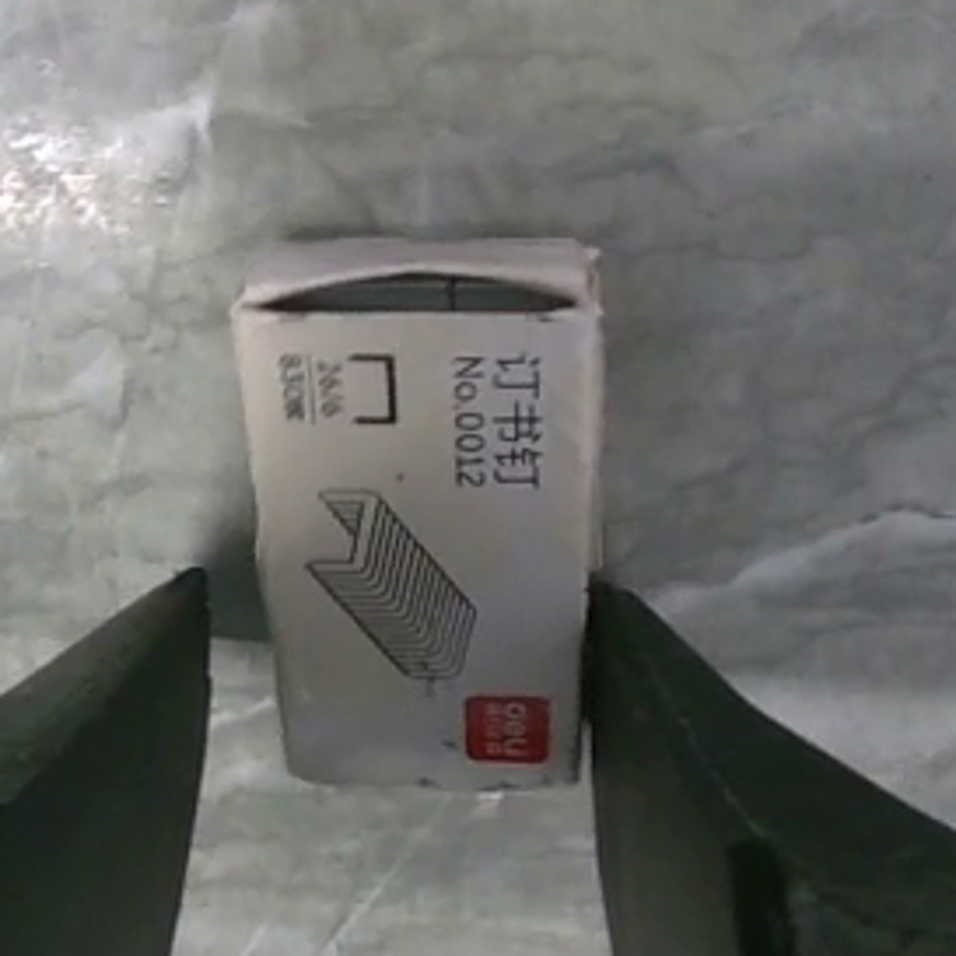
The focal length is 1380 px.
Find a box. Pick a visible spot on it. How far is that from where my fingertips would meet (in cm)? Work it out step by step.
Where the fingertips would meet: pixel (389, 620), depth ≈ 14.9 cm
Box: pixel (418, 369), depth ≈ 12.2 cm
Forward = object depth - fingertip depth = 12.2 - 14.9 = -2.7 cm
Right of the fingertips ≈ 0.4 cm
Down from the fingertips ≈ -2.5 cm
Straight-line distance = √(forward² + right² + down²) = √((-2.7)² + 0.4² + (-2.5)²) = 3.7 cm
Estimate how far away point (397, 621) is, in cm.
13.5
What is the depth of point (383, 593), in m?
0.13
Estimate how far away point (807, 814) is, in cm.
8.5
